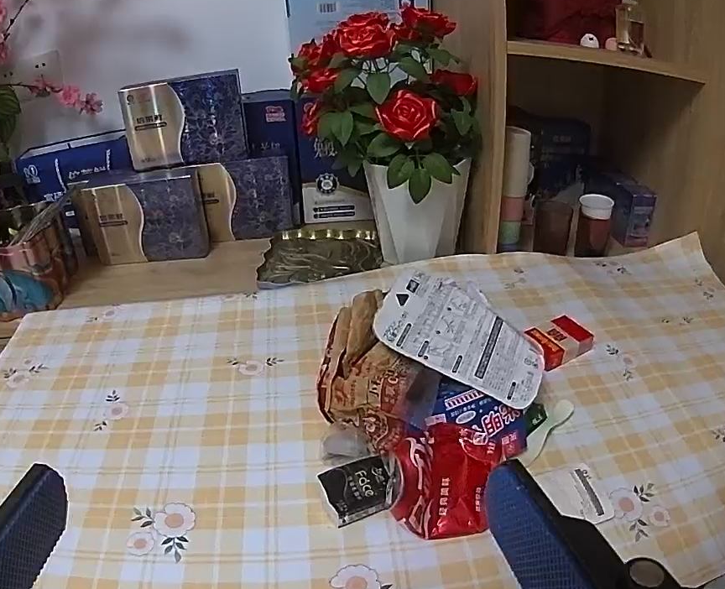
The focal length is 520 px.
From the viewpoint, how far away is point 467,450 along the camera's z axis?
42.0cm

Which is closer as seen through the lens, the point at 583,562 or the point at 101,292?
the point at 583,562

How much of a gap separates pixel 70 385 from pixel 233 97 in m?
0.546

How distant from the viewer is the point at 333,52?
691 millimetres

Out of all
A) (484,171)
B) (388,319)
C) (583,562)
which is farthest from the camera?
(484,171)

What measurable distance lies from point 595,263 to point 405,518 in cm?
63.1

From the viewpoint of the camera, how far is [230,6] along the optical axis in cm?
89.0

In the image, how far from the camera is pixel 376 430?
18.79 inches

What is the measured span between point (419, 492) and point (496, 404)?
0.118 metres

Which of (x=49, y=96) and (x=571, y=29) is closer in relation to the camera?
(x=571, y=29)

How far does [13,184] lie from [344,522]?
0.935 metres

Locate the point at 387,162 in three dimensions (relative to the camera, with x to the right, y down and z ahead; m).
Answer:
(0.041, -0.198, 0.764)

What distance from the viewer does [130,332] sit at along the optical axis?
2.177ft

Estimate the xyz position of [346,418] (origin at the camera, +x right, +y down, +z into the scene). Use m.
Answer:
(-0.014, 0.120, 0.493)

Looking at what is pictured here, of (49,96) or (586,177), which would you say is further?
(586,177)

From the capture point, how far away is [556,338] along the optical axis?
61.8cm

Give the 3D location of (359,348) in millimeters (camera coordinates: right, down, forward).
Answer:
(-3, 54, 522)

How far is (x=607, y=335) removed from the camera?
0.662 metres

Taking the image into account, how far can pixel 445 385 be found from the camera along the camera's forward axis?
45.7 cm

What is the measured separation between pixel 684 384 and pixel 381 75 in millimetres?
560

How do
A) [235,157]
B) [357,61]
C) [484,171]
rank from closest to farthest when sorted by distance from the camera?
[357,61] < [484,171] < [235,157]

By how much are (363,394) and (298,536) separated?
0.141 metres

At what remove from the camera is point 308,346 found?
0.641 metres
